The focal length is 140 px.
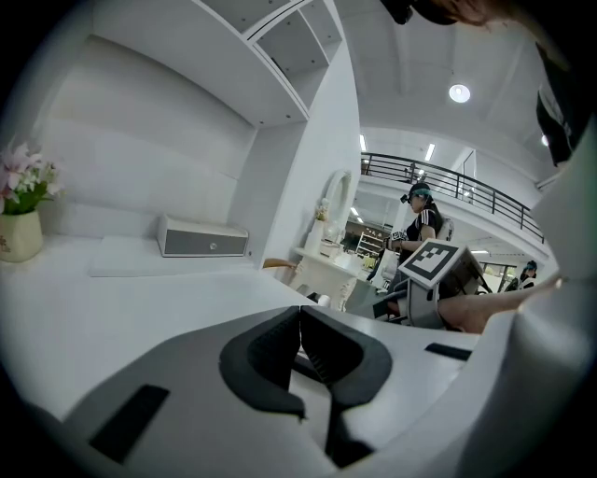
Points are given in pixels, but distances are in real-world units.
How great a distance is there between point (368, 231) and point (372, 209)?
77.6 centimetres

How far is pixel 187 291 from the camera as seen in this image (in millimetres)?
211

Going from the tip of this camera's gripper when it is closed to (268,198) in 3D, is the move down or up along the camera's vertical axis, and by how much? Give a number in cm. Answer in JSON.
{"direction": "up", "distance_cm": 17.7}

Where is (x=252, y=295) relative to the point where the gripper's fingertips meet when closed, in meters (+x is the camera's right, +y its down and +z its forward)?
(-0.110, 0.072, 0.179)

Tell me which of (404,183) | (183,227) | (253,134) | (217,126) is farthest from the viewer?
(404,183)

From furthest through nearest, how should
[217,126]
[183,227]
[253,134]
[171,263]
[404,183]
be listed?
1. [404,183]
2. [253,134]
3. [217,126]
4. [183,227]
5. [171,263]

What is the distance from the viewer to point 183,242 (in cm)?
27.4

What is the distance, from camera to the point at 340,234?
5.333 feet

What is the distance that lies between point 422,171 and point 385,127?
5.689ft

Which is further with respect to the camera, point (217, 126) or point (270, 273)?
point (270, 273)

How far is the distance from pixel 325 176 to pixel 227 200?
2.759ft

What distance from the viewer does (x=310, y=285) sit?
3.095ft

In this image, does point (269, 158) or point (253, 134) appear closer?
point (269, 158)

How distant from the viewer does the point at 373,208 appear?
408.8 centimetres

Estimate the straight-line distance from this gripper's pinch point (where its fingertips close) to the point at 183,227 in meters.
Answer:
0.327

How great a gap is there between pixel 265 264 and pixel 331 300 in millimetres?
478

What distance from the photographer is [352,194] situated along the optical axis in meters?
1.875

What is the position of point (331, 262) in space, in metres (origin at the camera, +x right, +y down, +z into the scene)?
(0.212, 0.157, 0.890)

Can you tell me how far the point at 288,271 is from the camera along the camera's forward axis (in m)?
0.999

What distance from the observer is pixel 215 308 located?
210 mm

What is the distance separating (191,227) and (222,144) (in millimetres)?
320

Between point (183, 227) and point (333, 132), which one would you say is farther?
point (333, 132)

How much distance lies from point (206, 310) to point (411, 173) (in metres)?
4.680

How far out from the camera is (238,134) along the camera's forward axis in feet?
1.421

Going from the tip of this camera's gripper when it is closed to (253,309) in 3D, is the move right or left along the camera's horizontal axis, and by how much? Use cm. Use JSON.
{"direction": "left", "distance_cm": 9.5}

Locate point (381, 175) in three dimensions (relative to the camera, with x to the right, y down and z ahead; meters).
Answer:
(2.370, -1.812, 3.486)

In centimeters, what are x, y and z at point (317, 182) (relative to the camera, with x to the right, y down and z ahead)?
(14.1, -42.0, 101.0)
